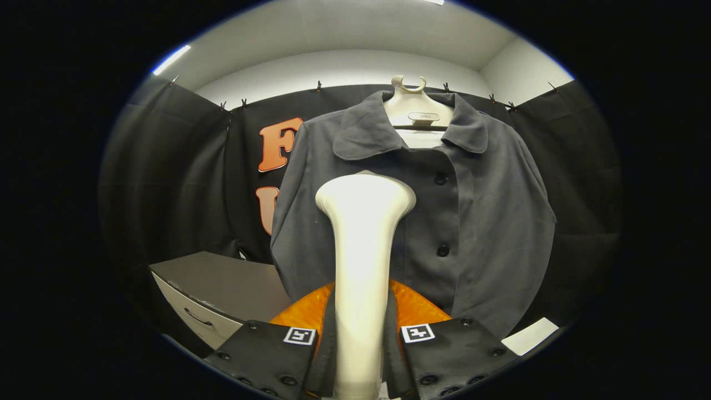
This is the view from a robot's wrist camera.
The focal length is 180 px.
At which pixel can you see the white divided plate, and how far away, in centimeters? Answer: I don't see the white divided plate anywhere in the frame.
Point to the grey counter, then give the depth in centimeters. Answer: (221, 283), 33.0 cm
